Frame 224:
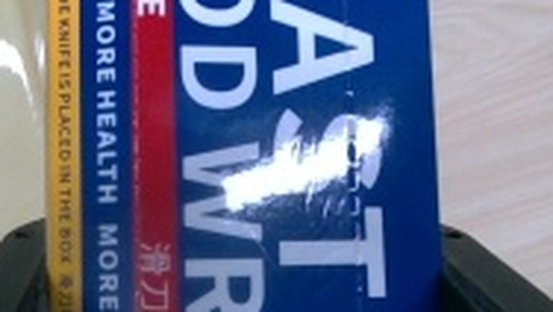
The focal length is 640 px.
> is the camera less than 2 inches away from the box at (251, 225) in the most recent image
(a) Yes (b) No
(b)
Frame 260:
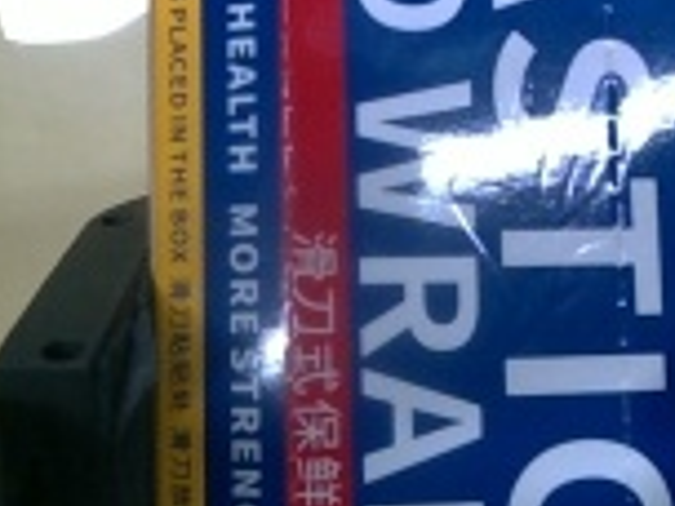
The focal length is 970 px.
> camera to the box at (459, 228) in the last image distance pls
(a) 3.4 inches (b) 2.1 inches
(a)
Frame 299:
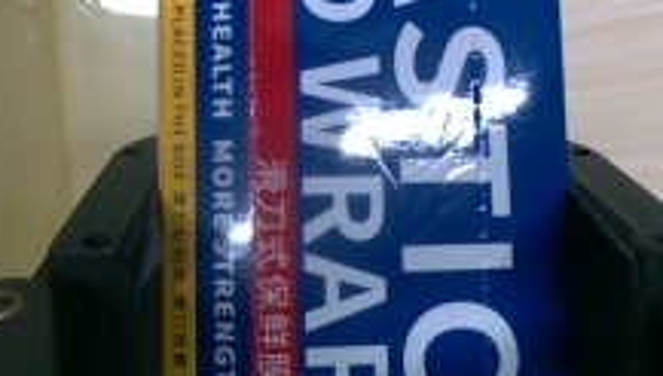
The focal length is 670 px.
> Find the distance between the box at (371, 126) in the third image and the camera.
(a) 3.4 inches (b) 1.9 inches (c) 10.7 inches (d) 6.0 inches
(a)
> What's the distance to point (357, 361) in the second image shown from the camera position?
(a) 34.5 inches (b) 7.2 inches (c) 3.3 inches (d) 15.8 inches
(c)
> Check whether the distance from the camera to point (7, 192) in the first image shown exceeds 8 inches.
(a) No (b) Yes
(b)
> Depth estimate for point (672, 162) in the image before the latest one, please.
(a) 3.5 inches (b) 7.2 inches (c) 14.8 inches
(a)
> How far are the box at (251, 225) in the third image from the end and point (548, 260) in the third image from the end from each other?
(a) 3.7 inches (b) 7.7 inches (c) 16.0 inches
(c)
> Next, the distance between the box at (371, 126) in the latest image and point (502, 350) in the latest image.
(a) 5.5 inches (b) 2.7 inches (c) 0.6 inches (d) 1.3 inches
(d)
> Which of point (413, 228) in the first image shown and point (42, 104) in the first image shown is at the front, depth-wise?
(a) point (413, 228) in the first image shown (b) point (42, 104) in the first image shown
(a)
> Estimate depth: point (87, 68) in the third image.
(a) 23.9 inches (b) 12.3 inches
(b)
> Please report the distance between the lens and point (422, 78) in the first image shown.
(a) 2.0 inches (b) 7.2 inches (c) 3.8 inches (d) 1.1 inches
(c)
